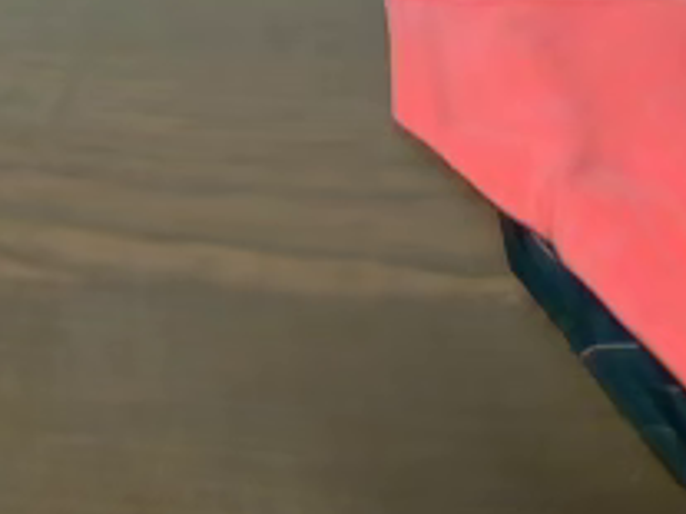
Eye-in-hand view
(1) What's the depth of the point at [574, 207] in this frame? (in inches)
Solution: Depth: 13.5 inches.
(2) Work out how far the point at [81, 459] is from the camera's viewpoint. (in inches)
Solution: The depth is 11.0 inches.
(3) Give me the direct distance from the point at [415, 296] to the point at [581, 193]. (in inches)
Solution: Around 2.5 inches, point to point.
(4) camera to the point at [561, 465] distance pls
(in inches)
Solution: That's 11.4 inches.
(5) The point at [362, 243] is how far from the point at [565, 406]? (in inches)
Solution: 3.2 inches
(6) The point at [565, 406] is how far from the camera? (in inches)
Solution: Close to 11.9 inches.
